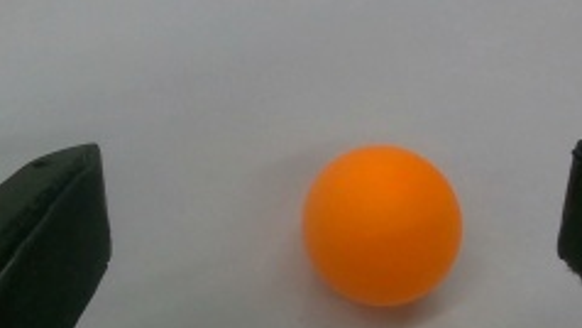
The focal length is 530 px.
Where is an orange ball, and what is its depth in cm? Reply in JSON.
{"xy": [380, 209], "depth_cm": 12.0}
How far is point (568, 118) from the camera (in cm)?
18.8
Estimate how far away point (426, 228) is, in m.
0.120
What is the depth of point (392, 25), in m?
0.207
